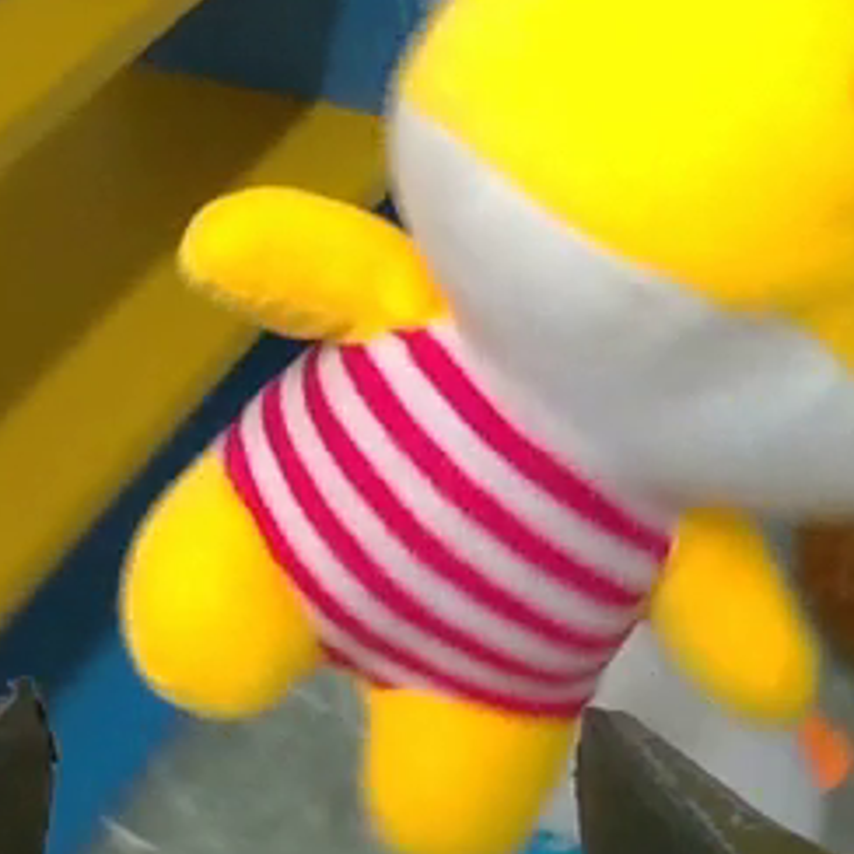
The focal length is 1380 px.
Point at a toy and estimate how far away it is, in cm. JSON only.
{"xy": [677, 302], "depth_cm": 20.2}
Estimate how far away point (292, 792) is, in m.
0.57
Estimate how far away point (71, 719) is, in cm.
59.6
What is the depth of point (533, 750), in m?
0.27
